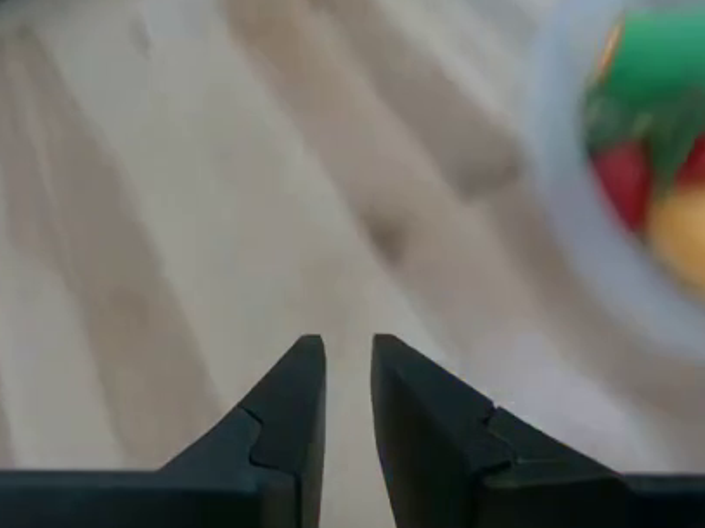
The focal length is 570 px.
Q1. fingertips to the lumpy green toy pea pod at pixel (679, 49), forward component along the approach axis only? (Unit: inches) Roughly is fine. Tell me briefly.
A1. Around 5 inches to go.

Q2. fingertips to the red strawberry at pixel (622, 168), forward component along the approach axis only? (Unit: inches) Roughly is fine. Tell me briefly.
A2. Around 4 inches to go.

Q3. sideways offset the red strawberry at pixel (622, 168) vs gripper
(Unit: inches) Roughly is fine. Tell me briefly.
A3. Just about 4 inches to the right.

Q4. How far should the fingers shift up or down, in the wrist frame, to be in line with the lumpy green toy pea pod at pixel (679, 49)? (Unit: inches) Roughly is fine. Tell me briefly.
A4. About 2 inches up.

